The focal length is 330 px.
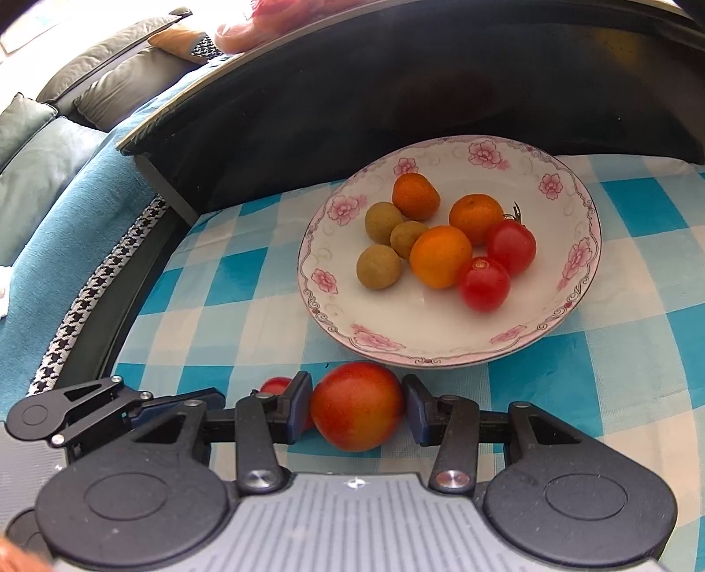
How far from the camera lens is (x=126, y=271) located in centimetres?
34.3

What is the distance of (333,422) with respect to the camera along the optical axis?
12.4 centimetres

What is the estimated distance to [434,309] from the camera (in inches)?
7.19

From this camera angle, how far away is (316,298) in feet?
0.621

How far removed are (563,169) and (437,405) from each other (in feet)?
0.552

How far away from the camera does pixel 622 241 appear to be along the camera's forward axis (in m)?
0.156

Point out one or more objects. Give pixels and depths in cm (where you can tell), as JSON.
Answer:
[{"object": "small red tomato", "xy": [273, 386]}, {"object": "floral white plate", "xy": [397, 316], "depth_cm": 18.9}, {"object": "bigger orange-red tomato", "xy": [356, 405], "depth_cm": 12.2}]

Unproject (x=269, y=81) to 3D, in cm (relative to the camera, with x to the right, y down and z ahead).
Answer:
(-6.8, -17.6, 20.7)

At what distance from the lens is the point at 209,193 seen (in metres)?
0.345

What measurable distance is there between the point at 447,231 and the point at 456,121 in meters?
0.114

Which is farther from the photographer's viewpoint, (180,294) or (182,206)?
(182,206)

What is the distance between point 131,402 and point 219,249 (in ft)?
0.668

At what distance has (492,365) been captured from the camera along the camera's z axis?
15.9 cm

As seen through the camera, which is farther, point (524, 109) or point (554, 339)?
point (524, 109)

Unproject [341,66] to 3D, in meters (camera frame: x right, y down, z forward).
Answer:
(-0.011, -0.173, 0.191)

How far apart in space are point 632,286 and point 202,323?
0.318 metres

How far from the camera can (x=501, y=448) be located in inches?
5.18

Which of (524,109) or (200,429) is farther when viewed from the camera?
(524,109)
